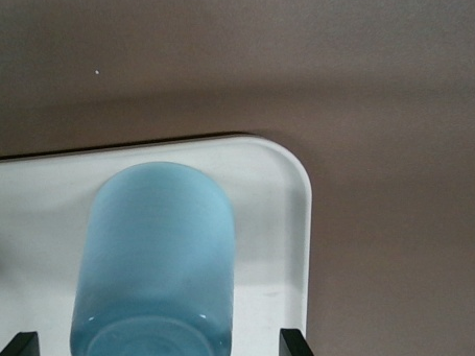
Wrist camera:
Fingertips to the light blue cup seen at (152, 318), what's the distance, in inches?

1.6 in

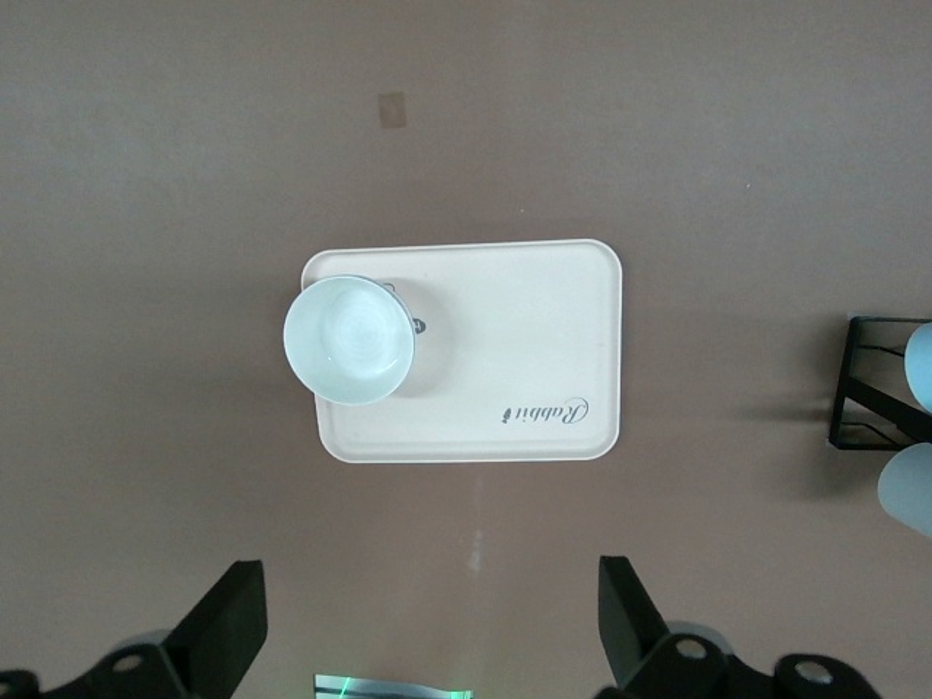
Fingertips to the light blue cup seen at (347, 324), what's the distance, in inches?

16.1 in

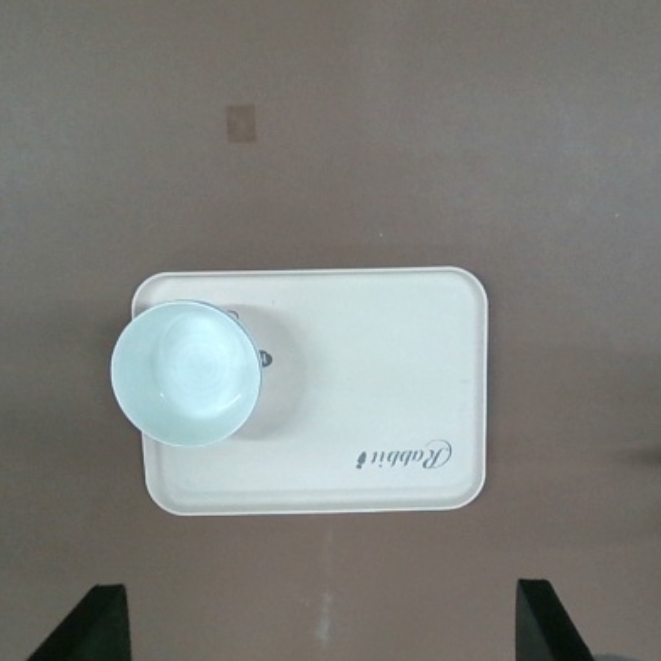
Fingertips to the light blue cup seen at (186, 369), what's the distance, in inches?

16.8 in

